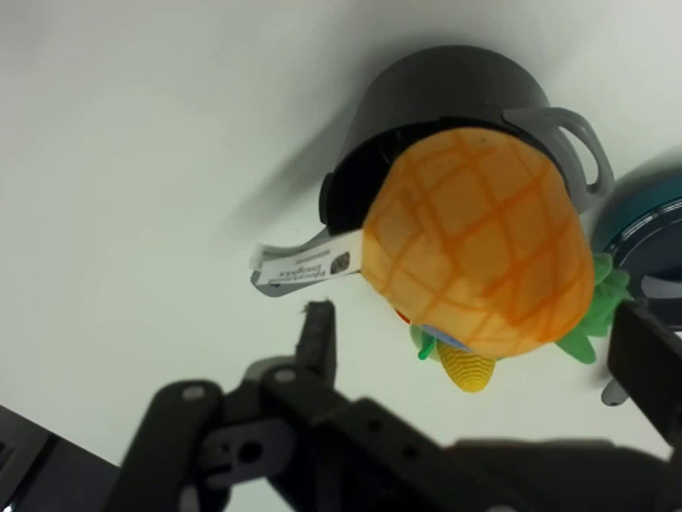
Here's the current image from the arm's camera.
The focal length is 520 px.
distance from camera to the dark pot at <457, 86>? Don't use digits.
twenty-two centimetres
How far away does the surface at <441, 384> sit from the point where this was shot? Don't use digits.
forty-seven centimetres
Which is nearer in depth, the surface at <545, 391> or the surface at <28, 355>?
the surface at <545, 391>
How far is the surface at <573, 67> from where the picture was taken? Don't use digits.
twenty-seven centimetres
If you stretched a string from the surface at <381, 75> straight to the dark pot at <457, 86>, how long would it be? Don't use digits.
seven centimetres
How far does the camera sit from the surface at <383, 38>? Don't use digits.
twenty-eight centimetres
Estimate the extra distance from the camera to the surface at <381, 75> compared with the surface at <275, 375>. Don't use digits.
sixteen centimetres
